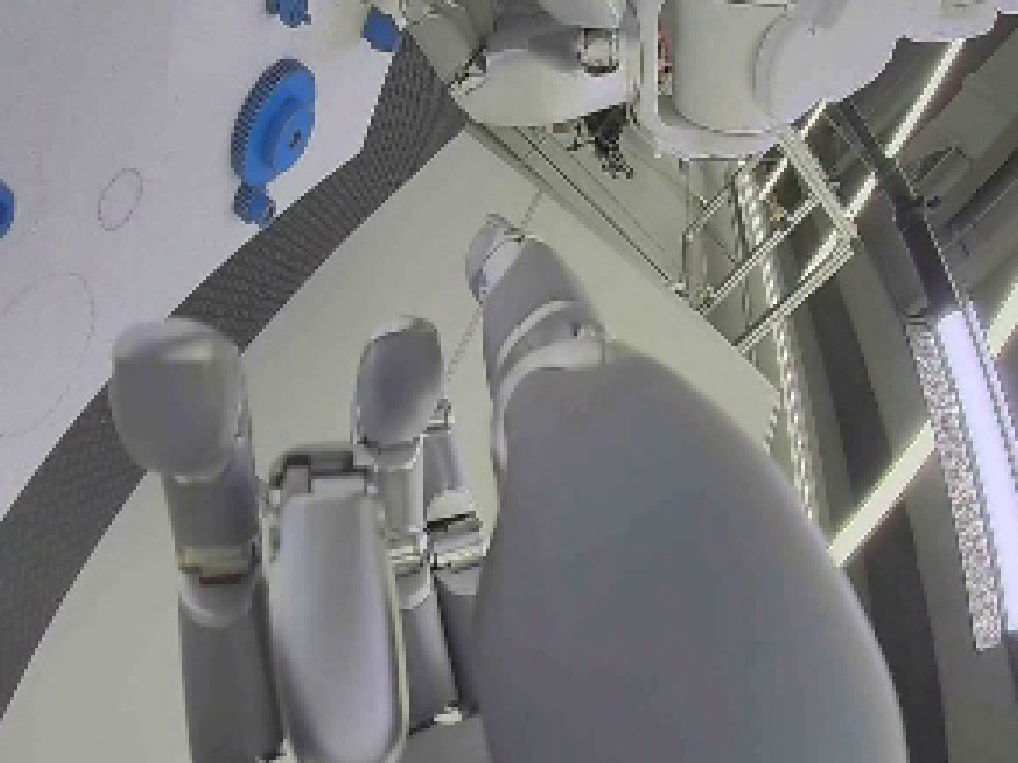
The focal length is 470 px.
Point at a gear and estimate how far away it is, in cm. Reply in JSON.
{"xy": [267, 120], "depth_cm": 21.0}
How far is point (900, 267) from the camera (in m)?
2.255
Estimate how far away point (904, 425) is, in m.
2.099
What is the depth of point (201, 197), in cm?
20.5
